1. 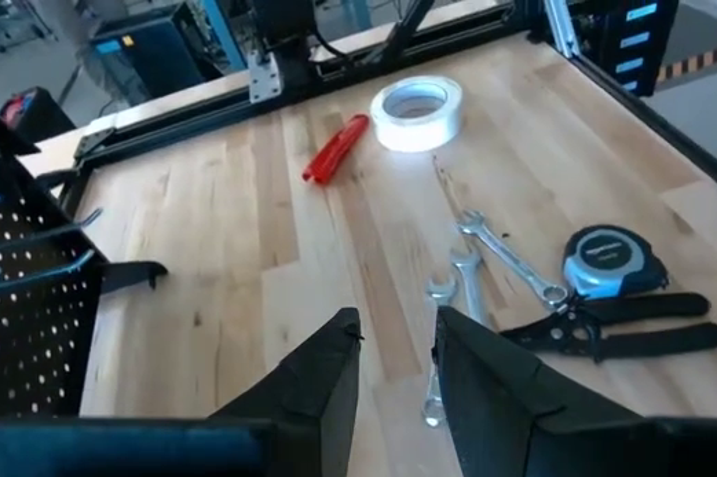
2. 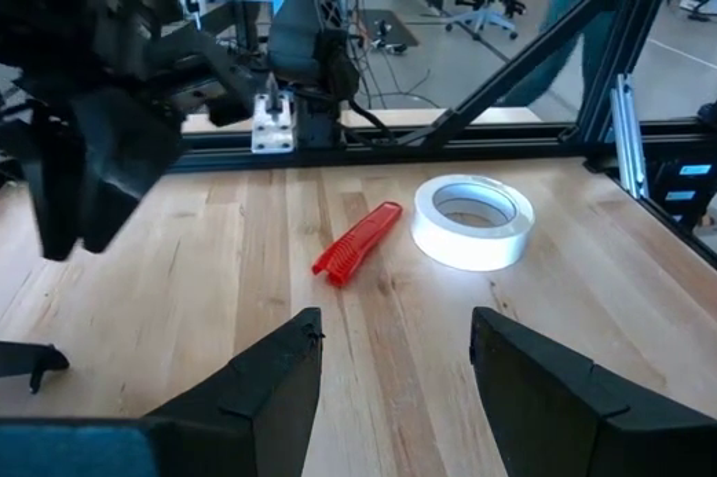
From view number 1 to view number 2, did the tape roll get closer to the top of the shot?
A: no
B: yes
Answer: A: no
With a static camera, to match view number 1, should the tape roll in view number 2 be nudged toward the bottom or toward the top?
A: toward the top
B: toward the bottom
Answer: A: toward the top
